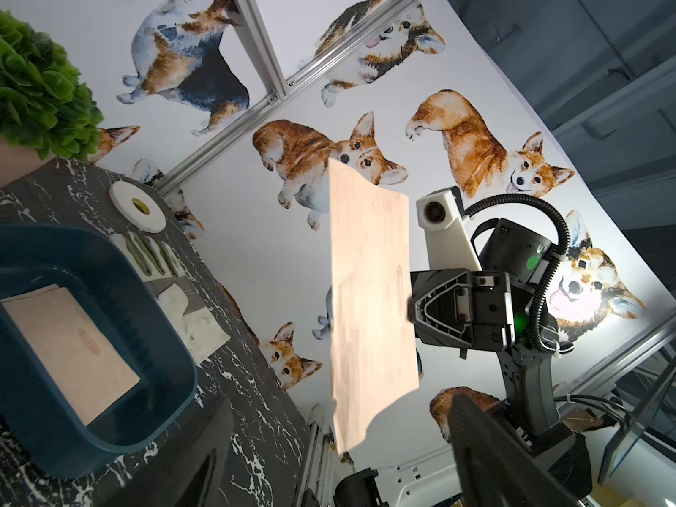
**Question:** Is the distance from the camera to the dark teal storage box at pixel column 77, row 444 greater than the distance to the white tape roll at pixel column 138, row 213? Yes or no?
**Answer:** no

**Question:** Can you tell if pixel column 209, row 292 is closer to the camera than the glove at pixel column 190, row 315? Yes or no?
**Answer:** no

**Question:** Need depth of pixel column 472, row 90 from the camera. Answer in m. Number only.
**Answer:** 0.763

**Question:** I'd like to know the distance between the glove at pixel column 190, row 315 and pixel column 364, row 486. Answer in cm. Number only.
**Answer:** 40.9

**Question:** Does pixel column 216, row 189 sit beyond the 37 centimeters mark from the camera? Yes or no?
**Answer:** yes

